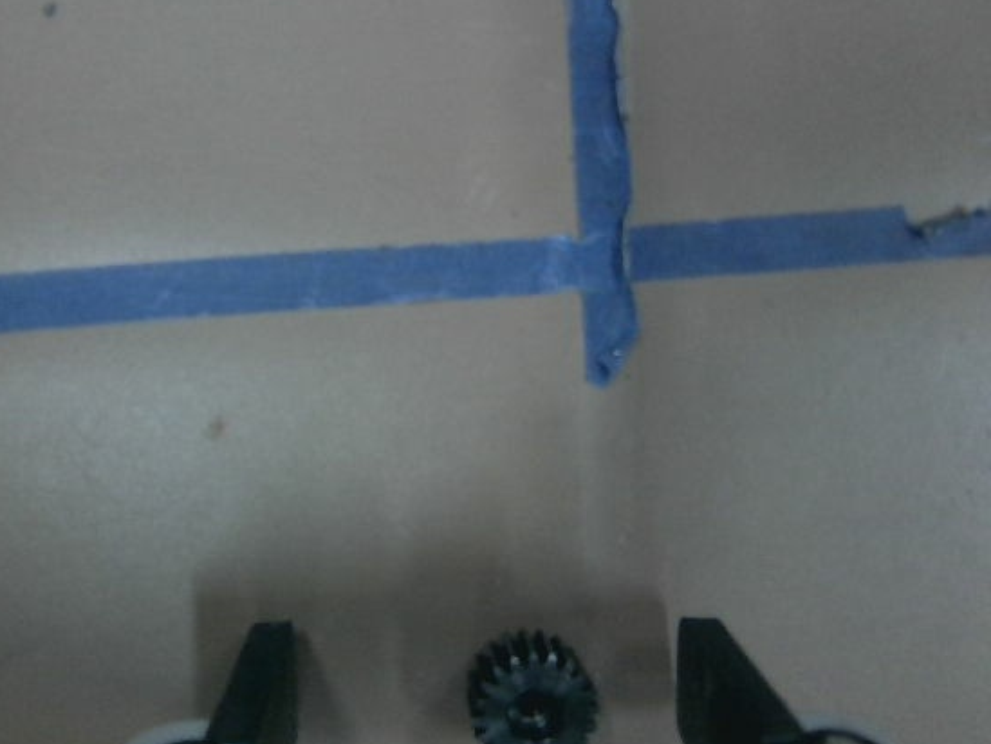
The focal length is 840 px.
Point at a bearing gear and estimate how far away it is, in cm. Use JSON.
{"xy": [531, 701], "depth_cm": 14.7}
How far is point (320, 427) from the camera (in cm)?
14.9
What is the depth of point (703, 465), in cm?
15.3
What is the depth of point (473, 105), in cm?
14.7
